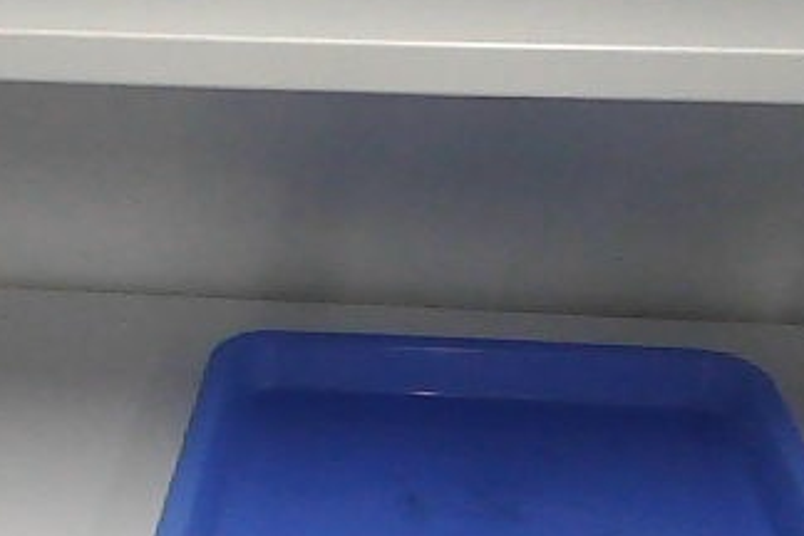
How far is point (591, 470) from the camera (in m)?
0.678
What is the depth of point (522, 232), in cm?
85.5
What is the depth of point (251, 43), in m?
0.449
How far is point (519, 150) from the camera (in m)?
0.829
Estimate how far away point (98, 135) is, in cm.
85.2
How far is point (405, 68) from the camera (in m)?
0.444
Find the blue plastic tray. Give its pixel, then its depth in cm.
(554, 492), 66.1 cm
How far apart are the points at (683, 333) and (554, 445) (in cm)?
18.8
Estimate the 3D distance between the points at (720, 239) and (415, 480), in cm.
32.2
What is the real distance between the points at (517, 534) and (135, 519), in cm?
19.9
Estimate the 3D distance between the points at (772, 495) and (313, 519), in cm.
24.5
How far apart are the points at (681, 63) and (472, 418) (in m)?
0.333
